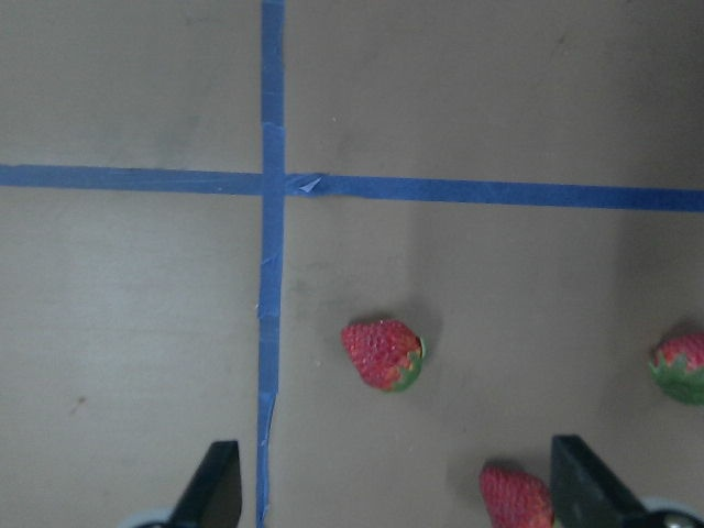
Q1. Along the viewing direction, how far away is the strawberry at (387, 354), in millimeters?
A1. 219

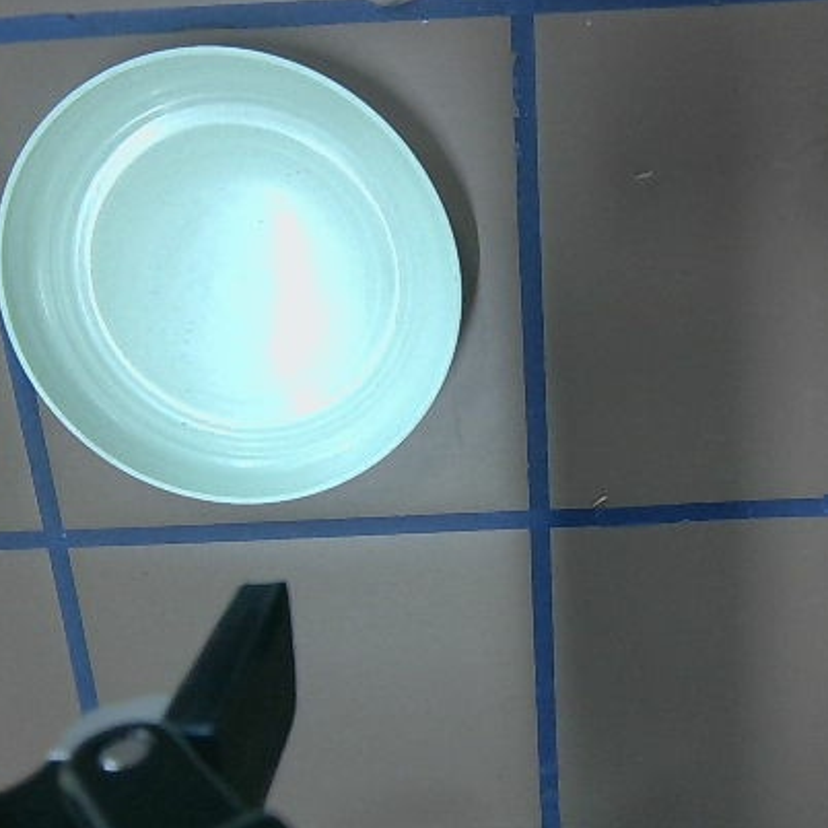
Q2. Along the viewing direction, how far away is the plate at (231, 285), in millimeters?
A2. 430

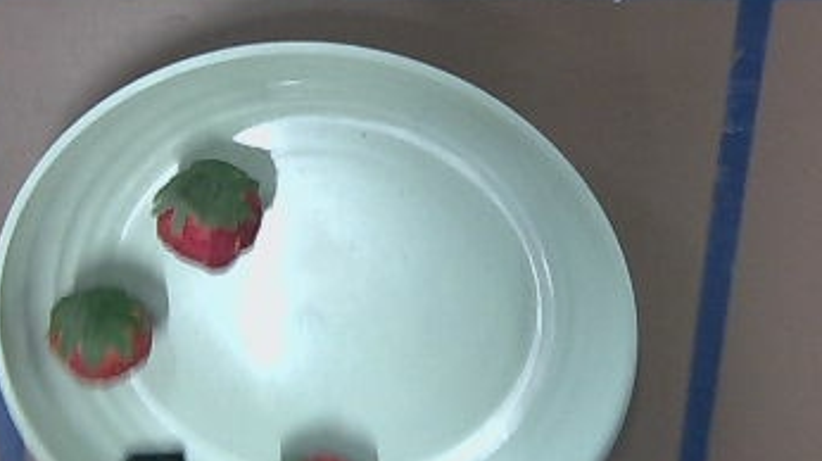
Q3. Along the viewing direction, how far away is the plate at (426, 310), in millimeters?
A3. 358

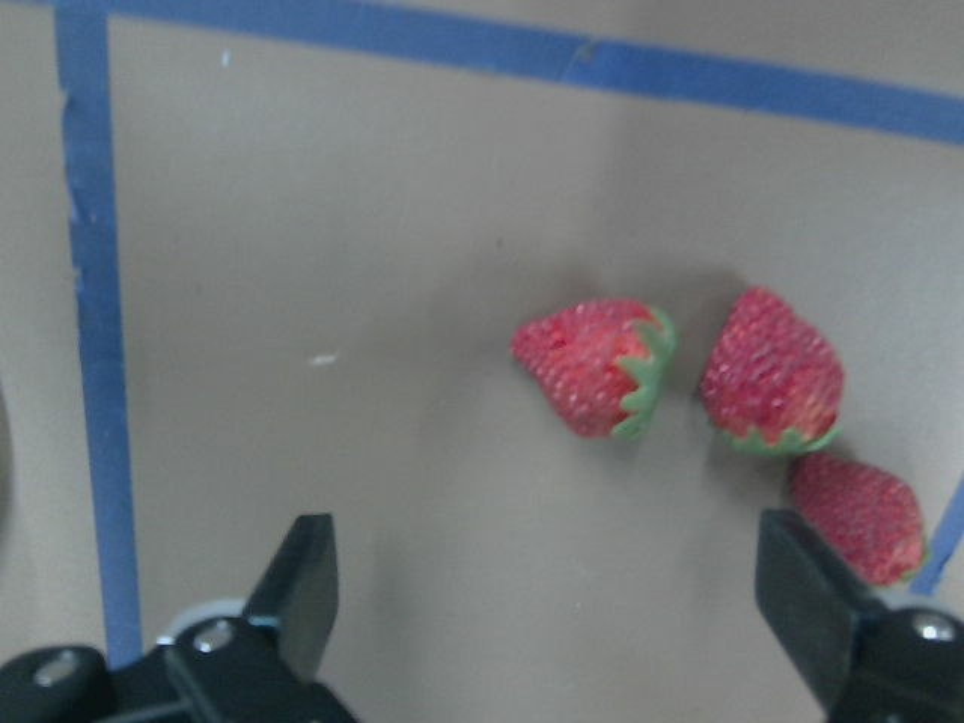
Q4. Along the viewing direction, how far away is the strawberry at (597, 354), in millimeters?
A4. 150

